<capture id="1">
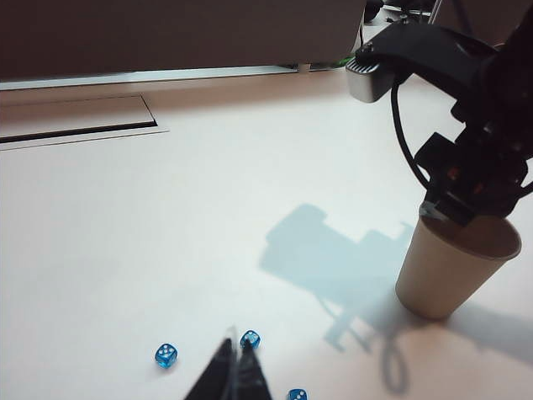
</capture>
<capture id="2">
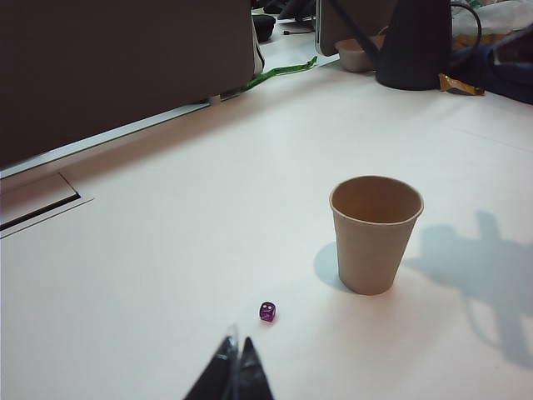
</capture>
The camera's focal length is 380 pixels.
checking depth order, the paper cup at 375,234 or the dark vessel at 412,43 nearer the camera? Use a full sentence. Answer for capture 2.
Of the paper cup at 375,234 and the dark vessel at 412,43, the one in front from the camera's view is the paper cup.
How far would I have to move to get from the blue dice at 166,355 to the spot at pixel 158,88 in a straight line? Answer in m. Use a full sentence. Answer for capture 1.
The direct distance between the blue dice at 166,355 and the spot at pixel 158,88 works out to 0.453 m.
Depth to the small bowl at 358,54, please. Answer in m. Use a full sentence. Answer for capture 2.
The z-distance from the camera to the small bowl at 358,54 is 0.846 m.
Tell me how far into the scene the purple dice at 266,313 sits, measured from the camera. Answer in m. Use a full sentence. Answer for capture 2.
The distance between the lens and the purple dice at 266,313 is 0.332 m.
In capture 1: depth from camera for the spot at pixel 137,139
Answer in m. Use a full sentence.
The camera is separated from the spot at pixel 137,139 by 0.492 m.
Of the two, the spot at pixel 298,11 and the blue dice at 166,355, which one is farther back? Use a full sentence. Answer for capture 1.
Of the spot at pixel 298,11 and the blue dice at 166,355, the one farther from the camera is the spot at pixel 298,11.
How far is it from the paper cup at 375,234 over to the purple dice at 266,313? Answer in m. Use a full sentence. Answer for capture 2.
distance from the paper cup at 375,234 to the purple dice at 266,313 is roughly 0.117 m
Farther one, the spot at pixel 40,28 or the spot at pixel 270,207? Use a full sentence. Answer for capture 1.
Out of the spot at pixel 40,28 and the spot at pixel 270,207, the one further from the camera is the spot at pixel 40,28.
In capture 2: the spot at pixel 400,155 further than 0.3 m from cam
yep
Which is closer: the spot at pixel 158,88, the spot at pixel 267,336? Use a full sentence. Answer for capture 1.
In the comparison between the spot at pixel 158,88 and the spot at pixel 267,336, the closer to the camera is the spot at pixel 267,336.
